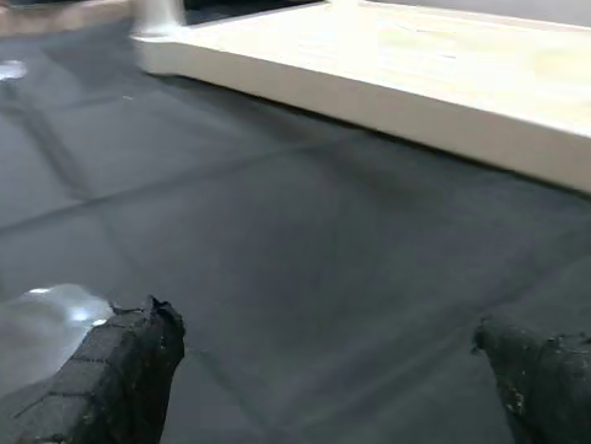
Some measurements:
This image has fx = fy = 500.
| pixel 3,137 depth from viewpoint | 38 cm. |
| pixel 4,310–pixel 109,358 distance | 16 cm. |
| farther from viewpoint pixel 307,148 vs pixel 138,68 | Pixel 138,68. |
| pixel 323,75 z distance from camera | 40 cm. |
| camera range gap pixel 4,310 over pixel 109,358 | 13 cm. |
